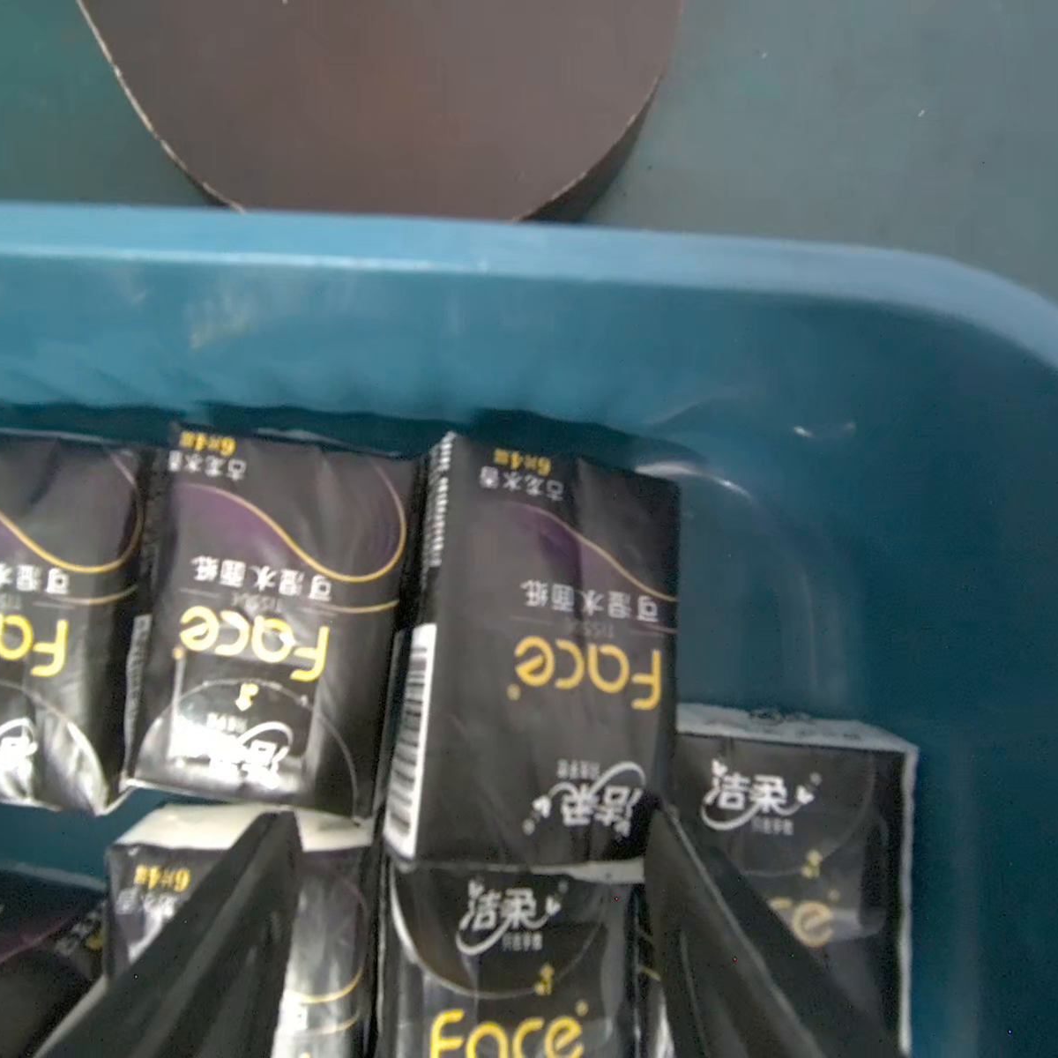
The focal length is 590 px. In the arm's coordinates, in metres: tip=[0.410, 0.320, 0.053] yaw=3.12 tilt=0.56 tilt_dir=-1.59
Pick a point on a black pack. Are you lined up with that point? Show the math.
Black pack: pixel (15, 600)
Spot straight below the gripper: (449, 861)
Offset right in the picture ≈ -0.075 m
Offset up in the picture ≈ 0.037 m
Picture right, in the arm's axes = (cos(yaw), sin(yaw)) = (cos(3.12), sin(3.12)) = (-1.000, 0.022)
Picture up, in the arm's axes = (-sin(yaw), cos(yaw)) = (-0.022, -1.000)
Move = offset right × picture right + offset up × picture up = -0.075 × (-1.000, 0.022) + 0.037 × (-0.022, -1.000) = (0.074, -0.039) m
Goal = tip + move = (0.410, 0.320) + (0.074, -0.039) = (0.484, 0.281) m
Distance to move = √(0.074² + (-0.039)²) = 0.084 m
Lined up (within 0.02 m)? 0.084 ≥ 0.02, so no
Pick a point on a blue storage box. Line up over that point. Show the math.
Blue storage box: pixel (973, 556)
Spot straight below the gripper: (449, 861)
Offset right in the picture ≈ 0.090 m
Offset up in the picture ≈ 0.047 m
Picture right, in the arm's axes = (cos(yaw), sin(yaw)) = (cos(3.12), sin(3.12)) = (-1.000, 0.022)
Picture up, in the arm's axes = (-sin(yaw), cos(yaw)) = (-0.022, -1.000)
Move = offset right × picture right + offset up × picture up = 0.090 × (-1.000, 0.022) + 0.047 × (-0.022, -1.000) = (-0.091, -0.045) m
Goal = tip + move = (0.410, 0.320) + (-0.091, -0.045) = (0.319, 0.275) m
Distance to move = √((-0.091)² + (-0.045)²) = 0.102 m
Lined up to begin with (within 0.02 m)? 0.102 ≥ 0.02, so no
